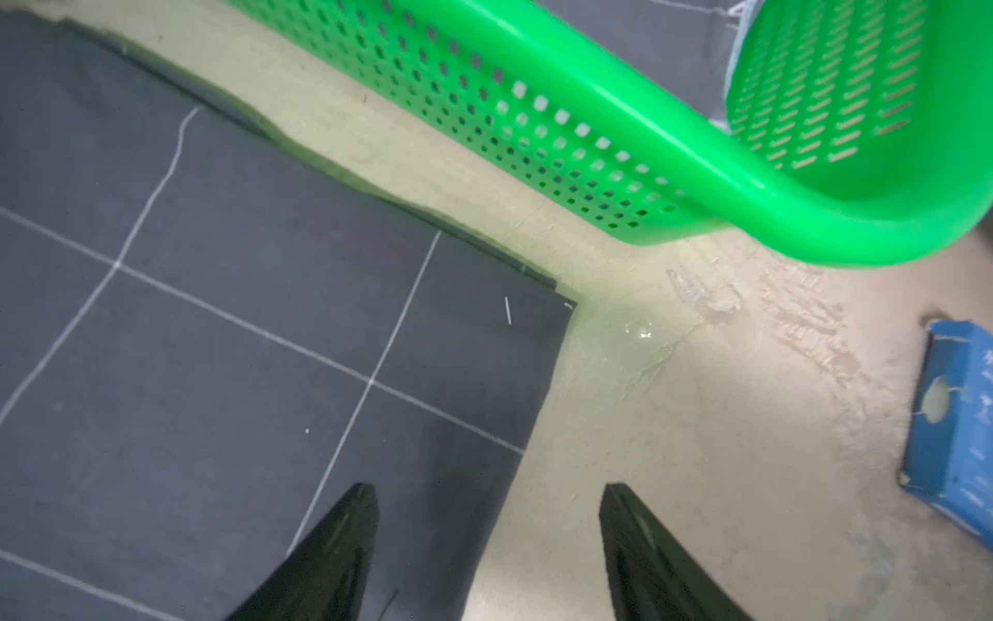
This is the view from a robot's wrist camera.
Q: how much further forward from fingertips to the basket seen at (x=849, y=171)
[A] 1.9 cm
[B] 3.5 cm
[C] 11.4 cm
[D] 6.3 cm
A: D
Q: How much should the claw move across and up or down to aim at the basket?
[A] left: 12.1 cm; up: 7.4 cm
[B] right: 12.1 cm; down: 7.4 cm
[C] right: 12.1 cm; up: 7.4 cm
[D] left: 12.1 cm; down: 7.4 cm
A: C
